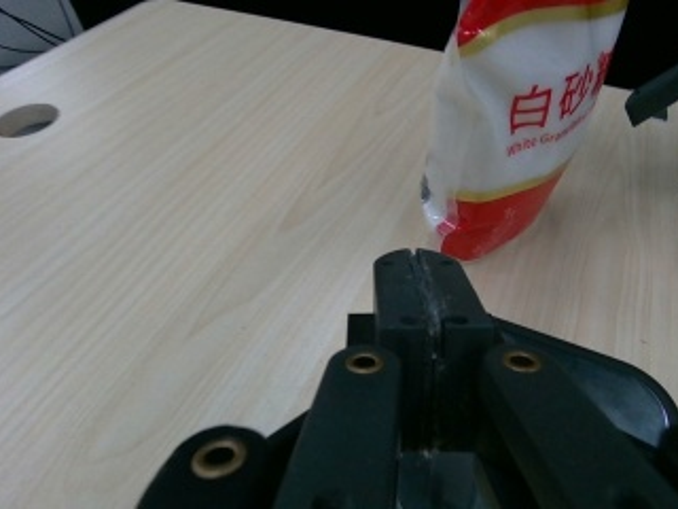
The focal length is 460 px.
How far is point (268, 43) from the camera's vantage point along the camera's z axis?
0.465 meters

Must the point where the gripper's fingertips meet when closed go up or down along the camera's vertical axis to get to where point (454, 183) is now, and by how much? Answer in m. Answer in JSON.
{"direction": "up", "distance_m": 0.041}

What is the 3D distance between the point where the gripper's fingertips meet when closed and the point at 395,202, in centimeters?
19.8

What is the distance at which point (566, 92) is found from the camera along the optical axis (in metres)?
0.182

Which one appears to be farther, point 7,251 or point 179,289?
point 7,251

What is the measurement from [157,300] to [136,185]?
0.346ft

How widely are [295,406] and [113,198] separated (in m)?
0.199

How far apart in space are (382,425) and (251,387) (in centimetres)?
17.9

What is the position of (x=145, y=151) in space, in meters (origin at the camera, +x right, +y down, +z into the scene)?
(-0.144, -0.077, 0.355)

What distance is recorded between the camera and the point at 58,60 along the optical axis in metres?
0.458

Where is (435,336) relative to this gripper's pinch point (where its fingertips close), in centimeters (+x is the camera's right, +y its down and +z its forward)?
(-0.1, 0.8, -2.8)

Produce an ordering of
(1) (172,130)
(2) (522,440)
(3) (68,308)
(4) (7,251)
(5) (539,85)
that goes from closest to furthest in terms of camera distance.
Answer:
(2) (522,440) → (5) (539,85) → (3) (68,308) → (4) (7,251) → (1) (172,130)

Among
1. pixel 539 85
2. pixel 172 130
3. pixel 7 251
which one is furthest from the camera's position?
pixel 172 130

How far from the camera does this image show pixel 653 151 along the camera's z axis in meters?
0.328

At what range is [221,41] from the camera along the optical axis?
1.552 feet

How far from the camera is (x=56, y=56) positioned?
464 millimetres

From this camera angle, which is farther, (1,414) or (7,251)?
(7,251)

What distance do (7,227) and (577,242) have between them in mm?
359

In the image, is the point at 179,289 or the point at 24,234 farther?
the point at 24,234

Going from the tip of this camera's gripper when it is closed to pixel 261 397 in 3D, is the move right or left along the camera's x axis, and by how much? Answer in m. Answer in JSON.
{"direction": "left", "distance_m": 0.056}

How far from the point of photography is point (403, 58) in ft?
1.432

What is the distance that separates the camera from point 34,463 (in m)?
0.211

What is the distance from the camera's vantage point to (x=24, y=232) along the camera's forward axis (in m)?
0.306

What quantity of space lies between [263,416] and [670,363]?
0.204 meters

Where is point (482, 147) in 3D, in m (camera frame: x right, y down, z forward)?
(0.061, -0.046, 0.192)

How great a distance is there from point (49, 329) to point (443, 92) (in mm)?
234

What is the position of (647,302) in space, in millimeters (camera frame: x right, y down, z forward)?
(172, 27, 242)
